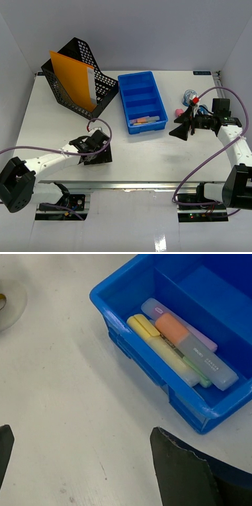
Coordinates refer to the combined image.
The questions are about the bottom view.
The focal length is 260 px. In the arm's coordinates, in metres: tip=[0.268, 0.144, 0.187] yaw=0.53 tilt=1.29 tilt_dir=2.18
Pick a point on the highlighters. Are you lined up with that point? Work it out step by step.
Highlighters: at (182, 348)
Going straight down, the gripper lands at: (122, 472)
Error right in the picture ≈ 0.080 m
Error up in the picture ≈ 0.133 m
Picture right, in the arm's axes = (cos(yaw), sin(yaw)) = (cos(0.53), sin(0.53)) = (0.863, 0.506)
Picture up, in the arm's axes = (-sin(yaw), cos(yaw)) = (-0.506, 0.863)
Move = error right × picture right + error up × picture up = 0.080 × (0.863, 0.506) + 0.133 × (-0.506, 0.863) = (0.002, 0.155) m
Goal = tip + move = (0.268, 0.144) + (0.002, 0.155) = (0.270, 0.299) m
Length of the move = √(0.002² + 0.155²) = 0.155 m
Lined up (within 0.02 m)? 0.155 ≥ 0.02, so no
